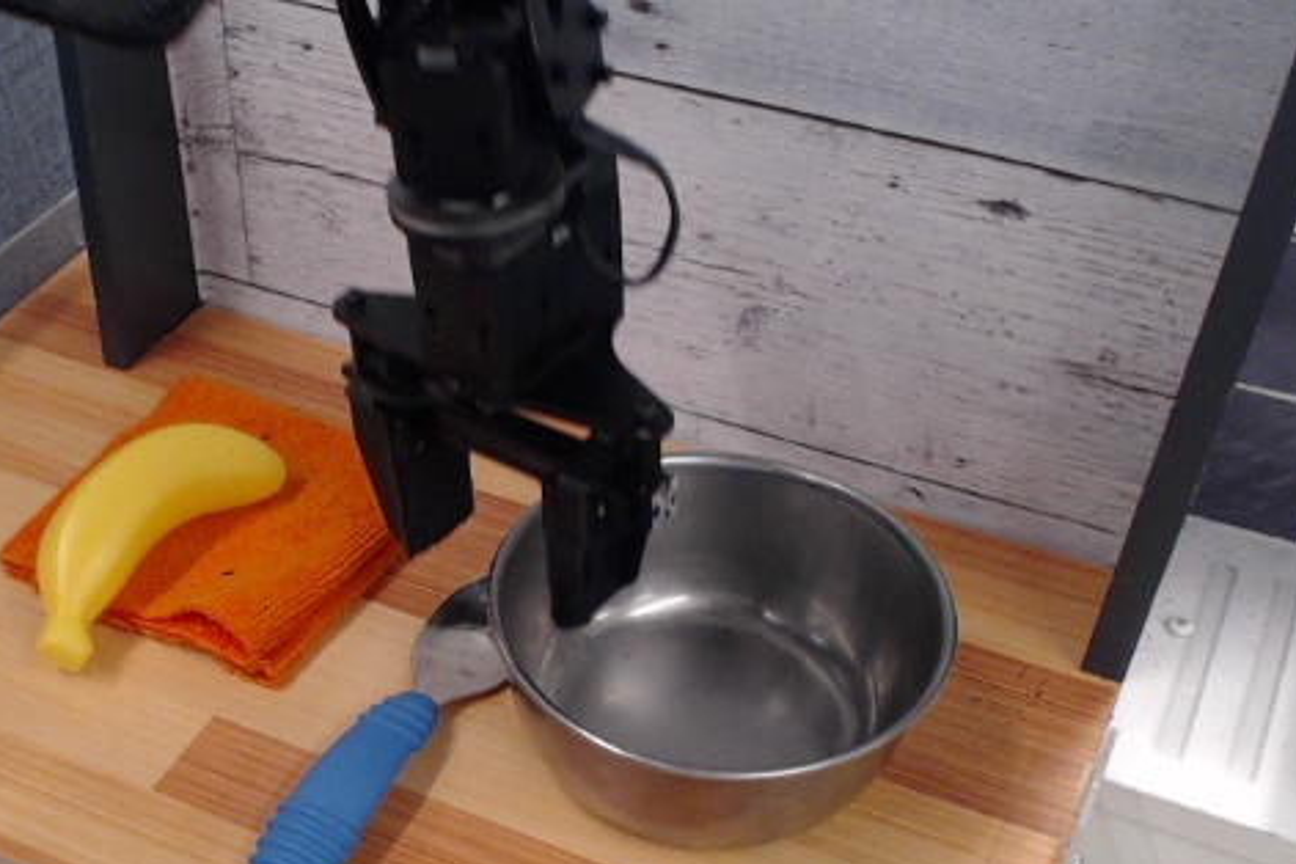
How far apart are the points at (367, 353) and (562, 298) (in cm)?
6.1
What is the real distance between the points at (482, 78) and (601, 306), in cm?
7.7
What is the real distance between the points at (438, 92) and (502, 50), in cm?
1.6
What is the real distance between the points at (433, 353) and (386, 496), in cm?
5.6
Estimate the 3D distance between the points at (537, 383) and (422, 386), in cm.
4.7
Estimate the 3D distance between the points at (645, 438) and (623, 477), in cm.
1.3
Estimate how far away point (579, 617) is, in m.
0.417
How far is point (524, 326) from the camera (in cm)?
38.5
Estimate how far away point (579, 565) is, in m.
0.402
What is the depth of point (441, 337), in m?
0.393
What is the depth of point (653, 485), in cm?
38.6
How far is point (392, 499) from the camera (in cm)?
44.3
